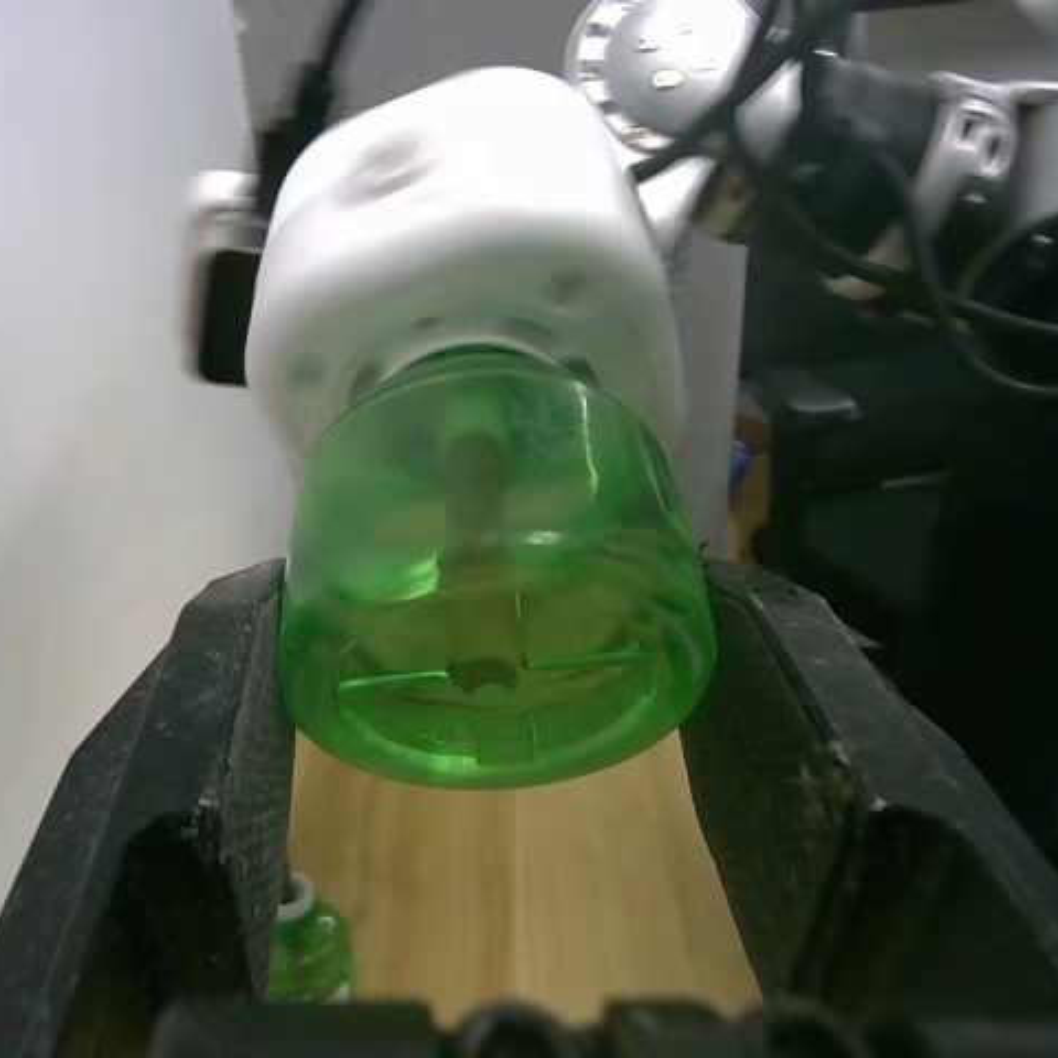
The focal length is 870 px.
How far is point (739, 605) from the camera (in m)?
0.08
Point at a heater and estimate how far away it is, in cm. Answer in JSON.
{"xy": [457, 243], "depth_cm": 9.4}
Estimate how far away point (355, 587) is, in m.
0.08
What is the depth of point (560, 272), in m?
0.09
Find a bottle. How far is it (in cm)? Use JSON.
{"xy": [479, 596], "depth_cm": 7.4}
